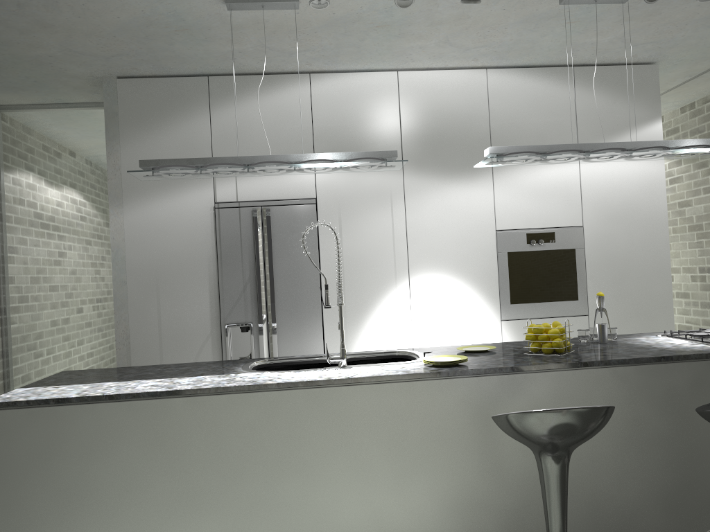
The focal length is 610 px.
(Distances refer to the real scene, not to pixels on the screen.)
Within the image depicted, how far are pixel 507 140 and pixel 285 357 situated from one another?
99.0 inches

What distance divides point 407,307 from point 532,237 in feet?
3.66

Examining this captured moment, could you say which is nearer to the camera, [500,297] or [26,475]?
[26,475]

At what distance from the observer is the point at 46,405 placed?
2641 millimetres

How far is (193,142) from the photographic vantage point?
4580 mm

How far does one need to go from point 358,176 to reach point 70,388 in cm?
259

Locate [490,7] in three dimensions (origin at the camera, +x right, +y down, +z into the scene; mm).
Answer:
(815, -1557, 3697)

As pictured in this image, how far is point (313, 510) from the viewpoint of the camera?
272 centimetres

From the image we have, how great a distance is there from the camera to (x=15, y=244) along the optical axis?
5.08 m

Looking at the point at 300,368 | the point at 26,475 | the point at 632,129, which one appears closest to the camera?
the point at 26,475

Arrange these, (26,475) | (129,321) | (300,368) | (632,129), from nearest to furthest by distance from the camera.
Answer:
1. (26,475)
2. (300,368)
3. (129,321)
4. (632,129)

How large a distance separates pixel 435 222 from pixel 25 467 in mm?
3152

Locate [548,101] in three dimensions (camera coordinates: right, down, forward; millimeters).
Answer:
(1512, -1289, 4813)

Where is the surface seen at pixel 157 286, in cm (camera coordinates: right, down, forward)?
(-146, 15, 454)

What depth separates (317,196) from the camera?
4650 mm

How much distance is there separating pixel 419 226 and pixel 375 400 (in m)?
2.19

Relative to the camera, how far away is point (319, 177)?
15.3ft

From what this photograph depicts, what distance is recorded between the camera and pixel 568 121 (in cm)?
482

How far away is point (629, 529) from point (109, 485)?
2349 mm

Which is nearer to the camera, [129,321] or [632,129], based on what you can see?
[129,321]

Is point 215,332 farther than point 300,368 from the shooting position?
Yes

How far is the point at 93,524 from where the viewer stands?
104 inches

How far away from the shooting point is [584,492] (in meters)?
2.83
